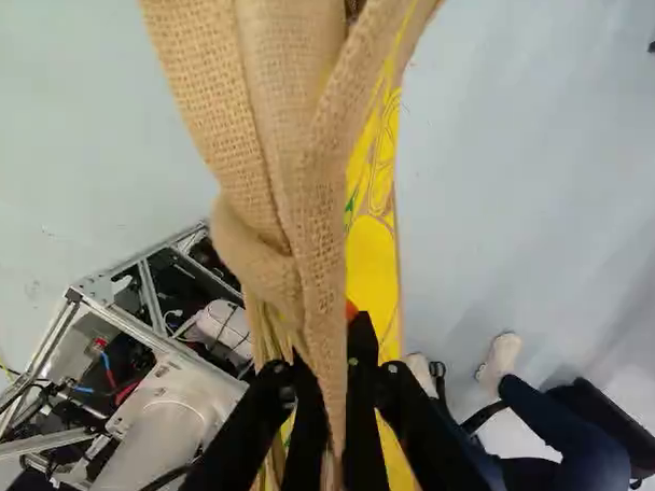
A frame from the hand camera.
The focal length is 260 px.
For this image, is pixel [534, 139] less than 0.59 metres away from the camera? Yes or no? Answer: no
I want to know how far pixel [545, 71] is from the camera. Report lengths in m. Answer: 0.787
How far does pixel [537, 235] lie from the point of view of this shot? Report lengths in m. Answer: 0.959
